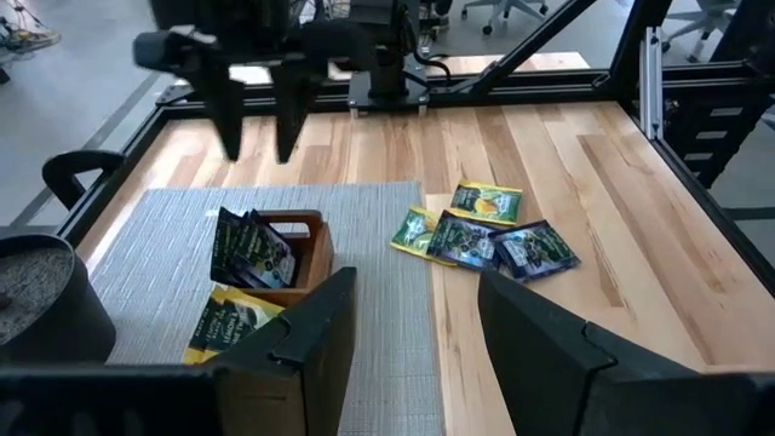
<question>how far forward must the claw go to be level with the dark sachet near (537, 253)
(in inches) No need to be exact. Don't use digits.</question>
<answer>eleven inches</answer>
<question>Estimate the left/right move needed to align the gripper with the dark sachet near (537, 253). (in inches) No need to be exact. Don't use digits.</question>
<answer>right six inches</answer>
